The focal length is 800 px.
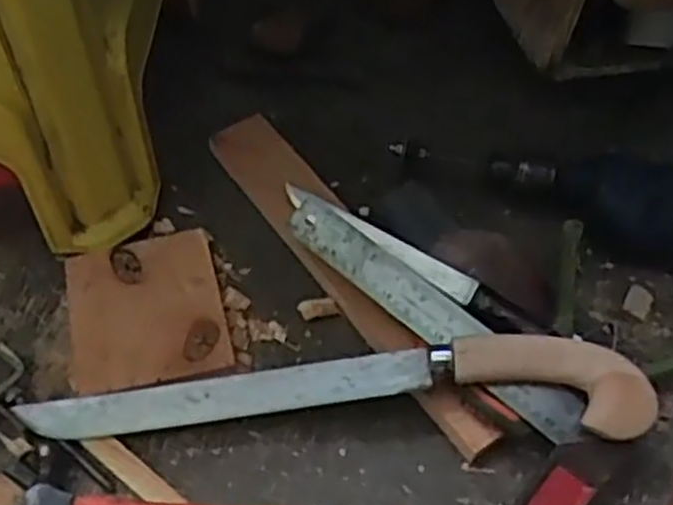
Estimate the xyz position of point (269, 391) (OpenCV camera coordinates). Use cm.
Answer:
(-4.9, 10.0, 57.9)

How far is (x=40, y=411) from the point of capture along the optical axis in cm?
57.8

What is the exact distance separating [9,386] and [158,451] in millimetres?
122

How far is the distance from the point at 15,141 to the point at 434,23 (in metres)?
0.443

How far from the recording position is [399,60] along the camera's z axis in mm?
837

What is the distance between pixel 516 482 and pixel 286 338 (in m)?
0.204

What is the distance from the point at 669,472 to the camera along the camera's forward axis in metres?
0.613

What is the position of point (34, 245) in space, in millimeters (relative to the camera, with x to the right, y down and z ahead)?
(-257, -6, 671)

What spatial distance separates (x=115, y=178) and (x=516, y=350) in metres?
0.340

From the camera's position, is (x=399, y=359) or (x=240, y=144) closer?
(x=399, y=359)

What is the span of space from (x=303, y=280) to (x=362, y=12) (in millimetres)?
323

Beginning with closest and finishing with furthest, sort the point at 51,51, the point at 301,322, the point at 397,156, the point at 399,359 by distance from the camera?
1. the point at 51,51
2. the point at 399,359
3. the point at 301,322
4. the point at 397,156

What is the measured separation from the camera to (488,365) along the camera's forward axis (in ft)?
1.879

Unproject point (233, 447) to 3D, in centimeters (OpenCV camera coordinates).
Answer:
(-7.6, 14.4, 59.1)

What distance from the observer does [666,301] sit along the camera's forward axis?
0.701 m

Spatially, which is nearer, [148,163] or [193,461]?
[193,461]

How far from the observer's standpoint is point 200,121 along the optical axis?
777mm

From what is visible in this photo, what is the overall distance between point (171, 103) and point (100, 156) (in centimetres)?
17.5

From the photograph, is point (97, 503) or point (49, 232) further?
point (49, 232)

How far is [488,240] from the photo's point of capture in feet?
2.223

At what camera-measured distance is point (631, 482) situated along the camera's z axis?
2.005 ft

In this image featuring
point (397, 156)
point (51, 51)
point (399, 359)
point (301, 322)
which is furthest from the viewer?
point (397, 156)

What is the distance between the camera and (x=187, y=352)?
0.611 metres
